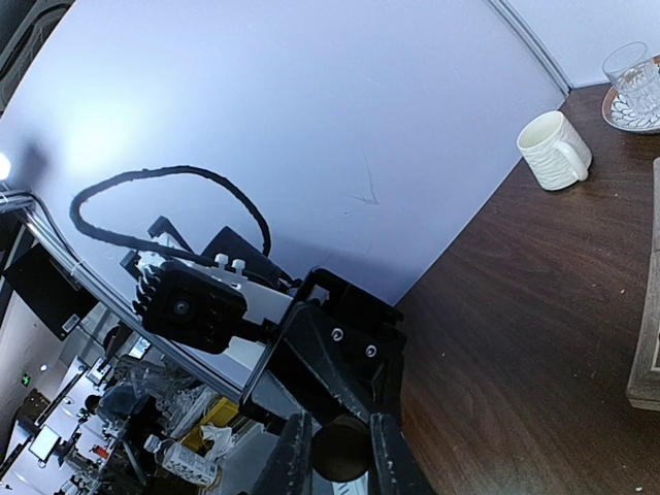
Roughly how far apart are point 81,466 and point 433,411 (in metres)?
3.251

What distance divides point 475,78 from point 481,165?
0.184 m

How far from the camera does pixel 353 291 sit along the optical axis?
20.8 centimetres

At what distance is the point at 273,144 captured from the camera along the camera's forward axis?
24.17 inches

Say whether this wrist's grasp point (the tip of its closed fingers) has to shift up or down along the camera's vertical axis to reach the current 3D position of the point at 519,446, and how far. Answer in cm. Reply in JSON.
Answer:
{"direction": "down", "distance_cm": 13.4}

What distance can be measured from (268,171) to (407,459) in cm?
60.1

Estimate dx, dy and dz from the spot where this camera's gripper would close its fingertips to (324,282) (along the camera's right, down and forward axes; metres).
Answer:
(-0.008, -0.033, 0.108)

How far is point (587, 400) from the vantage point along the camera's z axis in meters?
0.233

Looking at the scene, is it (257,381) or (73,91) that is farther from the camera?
(73,91)

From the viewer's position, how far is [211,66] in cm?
56.2

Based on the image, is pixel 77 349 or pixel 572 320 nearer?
pixel 572 320

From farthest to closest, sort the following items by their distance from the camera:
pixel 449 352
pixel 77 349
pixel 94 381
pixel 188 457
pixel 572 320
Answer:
pixel 77 349
pixel 94 381
pixel 188 457
pixel 449 352
pixel 572 320

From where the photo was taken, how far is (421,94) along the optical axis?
625 mm

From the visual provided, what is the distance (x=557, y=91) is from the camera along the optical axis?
0.653m

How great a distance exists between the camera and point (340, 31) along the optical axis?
0.578 m

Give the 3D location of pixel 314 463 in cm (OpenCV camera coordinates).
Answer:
(-0.6, 5.8, 8.1)

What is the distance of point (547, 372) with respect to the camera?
0.958ft

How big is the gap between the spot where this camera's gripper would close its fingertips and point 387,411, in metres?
0.044

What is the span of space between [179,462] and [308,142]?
2.353 feet

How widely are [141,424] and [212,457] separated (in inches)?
113.71

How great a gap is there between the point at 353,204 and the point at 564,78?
1.905 ft

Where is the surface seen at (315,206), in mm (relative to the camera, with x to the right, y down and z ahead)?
(-37, -71, 648)

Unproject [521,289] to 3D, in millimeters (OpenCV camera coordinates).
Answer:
(238, 57, 402)

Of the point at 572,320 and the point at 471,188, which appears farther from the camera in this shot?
the point at 471,188

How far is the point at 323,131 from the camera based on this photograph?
24.41 inches

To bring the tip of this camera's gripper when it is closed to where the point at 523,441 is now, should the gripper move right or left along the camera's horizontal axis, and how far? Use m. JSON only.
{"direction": "right", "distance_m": 0.174}

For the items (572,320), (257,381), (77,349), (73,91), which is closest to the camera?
(257,381)
